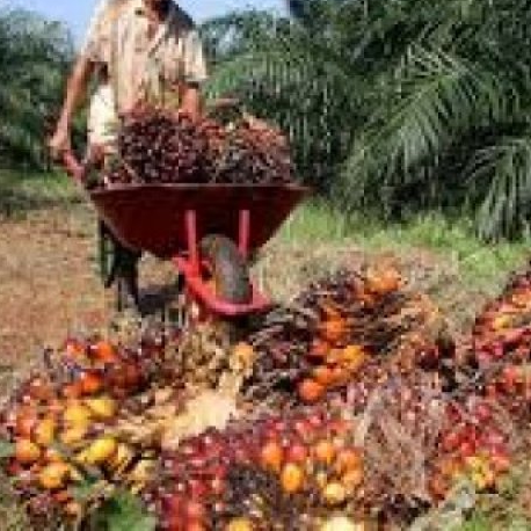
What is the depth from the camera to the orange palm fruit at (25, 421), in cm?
361.3
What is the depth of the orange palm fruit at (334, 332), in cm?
411.7
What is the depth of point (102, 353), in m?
3.882
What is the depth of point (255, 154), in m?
4.910
